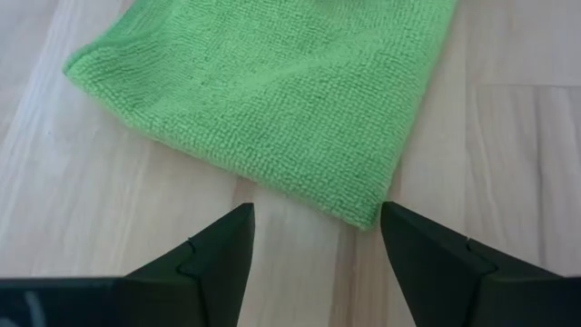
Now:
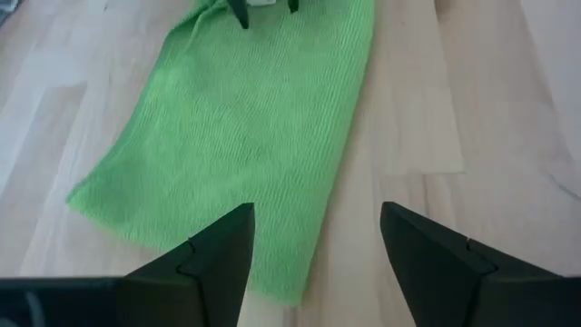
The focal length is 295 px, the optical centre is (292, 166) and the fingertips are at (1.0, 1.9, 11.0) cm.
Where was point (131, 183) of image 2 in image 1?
[149, 58]
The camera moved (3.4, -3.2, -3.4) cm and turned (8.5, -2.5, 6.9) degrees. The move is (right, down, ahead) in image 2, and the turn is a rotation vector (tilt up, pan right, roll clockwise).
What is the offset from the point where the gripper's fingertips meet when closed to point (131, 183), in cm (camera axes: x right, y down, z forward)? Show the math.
In image 1: (149, 58)
Lens distortion: small
Without the rotation = (149, 58) rotated by (-8.5, 2.5, -6.9) degrees = (161, 123)
Parallax in y = 123 − 183 = -60 px
Pixels from centre = 123 − 166 = -43 px
Depth = (focal length × move down − pixels from centre × move ahead) ÷ parallax = (295 × (-3.2) − (-43) × (-3.4)) ÷ (-60) = (-944 − 146.2) ÷ (-60) = -1090.2 ÷ (-60) = 18.2 cm
Right of the camera ≈ -10.1 cm
Down from the camera ≈ 1.1 cm
From the fingertips = (right, down, depth) − fingertips = (-10.1, 1.1, 18.2) − (1.0, 1.9, 11.0) = (-11.1, -0.8, 7.2) cm
Between the fingers? no
